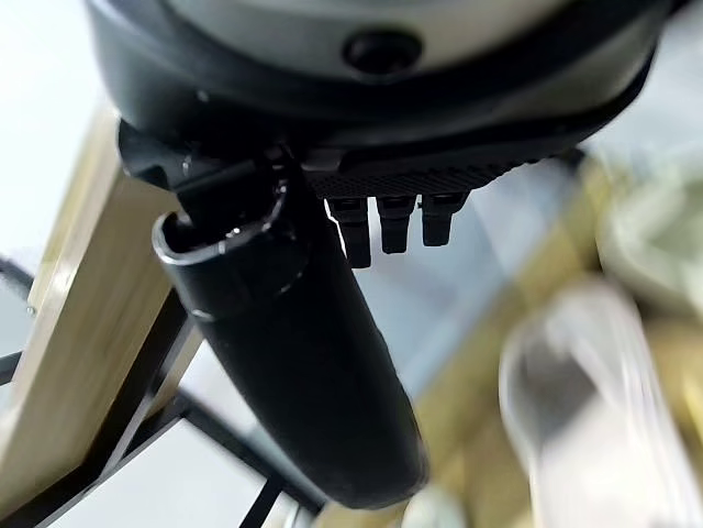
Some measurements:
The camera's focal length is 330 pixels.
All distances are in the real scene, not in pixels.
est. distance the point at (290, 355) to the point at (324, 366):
0.7 cm.
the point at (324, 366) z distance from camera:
6.1 cm.
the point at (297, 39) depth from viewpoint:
4.1 cm.
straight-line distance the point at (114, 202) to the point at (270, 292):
19.5 cm.
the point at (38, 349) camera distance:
22.2 cm.
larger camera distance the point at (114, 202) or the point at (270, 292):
The point at (114, 202).
